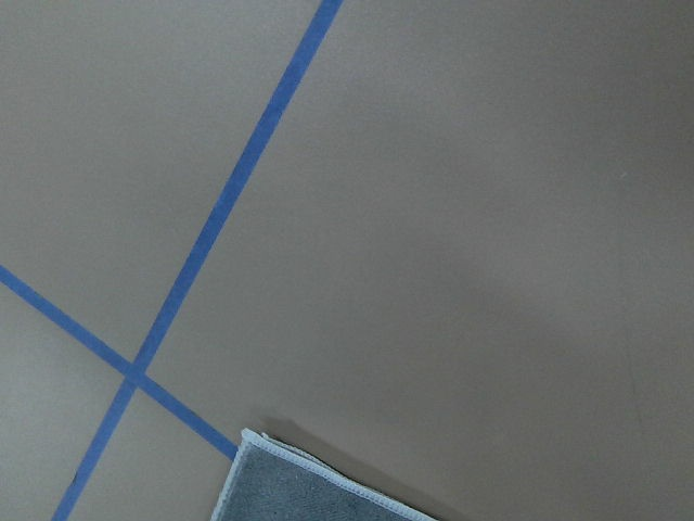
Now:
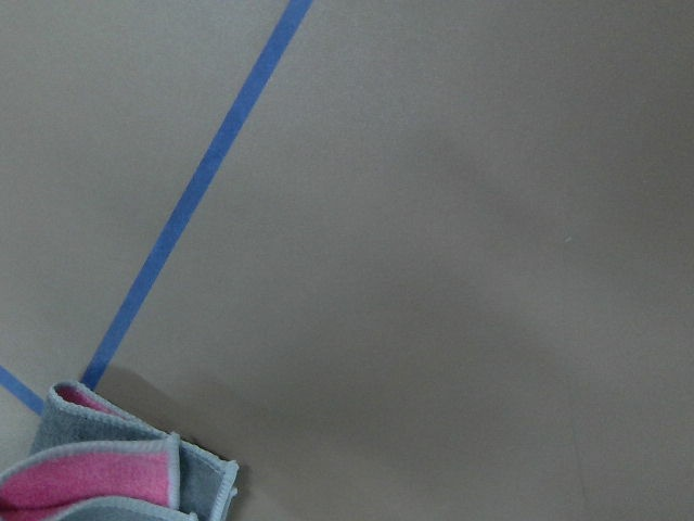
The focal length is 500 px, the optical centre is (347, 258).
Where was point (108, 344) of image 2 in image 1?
[176, 295]
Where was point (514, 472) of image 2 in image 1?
[570, 404]
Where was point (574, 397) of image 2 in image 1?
[629, 330]
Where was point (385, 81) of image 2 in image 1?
[440, 29]
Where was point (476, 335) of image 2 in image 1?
[532, 273]
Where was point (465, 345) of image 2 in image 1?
[522, 283]
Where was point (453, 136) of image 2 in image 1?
[508, 80]
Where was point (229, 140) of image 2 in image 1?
[288, 94]
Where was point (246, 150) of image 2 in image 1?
[305, 103]
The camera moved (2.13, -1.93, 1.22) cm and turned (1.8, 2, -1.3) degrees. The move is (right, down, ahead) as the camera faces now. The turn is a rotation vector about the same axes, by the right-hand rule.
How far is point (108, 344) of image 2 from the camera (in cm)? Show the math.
In image 1: (176, 295)
Lens distortion: small
With the camera's turn undone = (176, 295) rotated by (-1.8, -2, 1.3) degrees = (155, 307)
Parallax in x = 155 − 108 = 47 px
Pixels from centre = 155 − 347 = -192 px
Depth = (focal length × move right − pixels from centre × move ahead) / parallax = (500 × 2.13 − (-192) × 1.22) / 47 = (1065 − (-234.24)) / 47 = 1299.24 / 47 = 27.6 cm
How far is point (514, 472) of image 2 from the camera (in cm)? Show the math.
In image 1: (570, 404)
Lens distortion: small
With the camera's turn undone = (570, 404) rotated by (-1.8, -2, 1.3) degrees = (548, 424)
Parallax in y = 424 − 472 = -48 px
Pixels from centre = 424 − 258 = 166 px
Depth = (focal length × move down − pixels from centre × move ahead) / parallax = (500 × (-1.93) − 166 × 1.22) / (-48) = (-965 − 202.52) / (-48) = -1167.52 / (-48) = 24.3 cm
